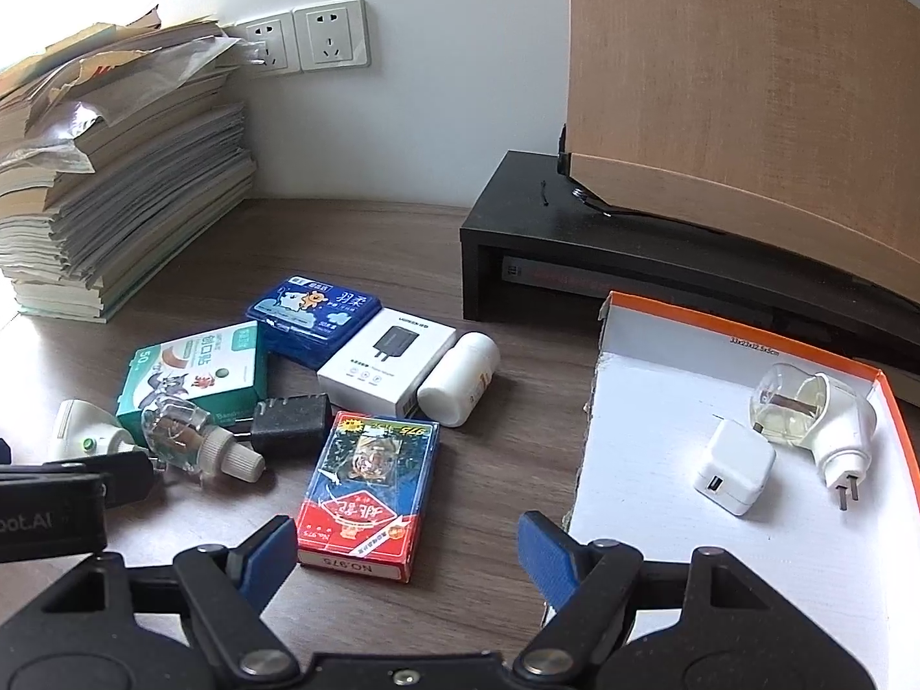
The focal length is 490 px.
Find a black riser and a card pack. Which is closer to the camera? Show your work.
Black riser: at (566, 243), depth ~ 28.2 cm
Card pack: at (370, 490), depth ~ 23.6 cm
Comparison: 23.6 < 28.2
Answer: card pack
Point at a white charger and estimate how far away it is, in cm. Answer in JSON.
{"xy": [733, 477], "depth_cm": 20.7}
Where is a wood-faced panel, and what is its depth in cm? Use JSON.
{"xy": [727, 80], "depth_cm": 22.6}
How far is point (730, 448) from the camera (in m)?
0.22
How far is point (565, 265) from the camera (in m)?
0.35
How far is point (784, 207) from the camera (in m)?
0.24
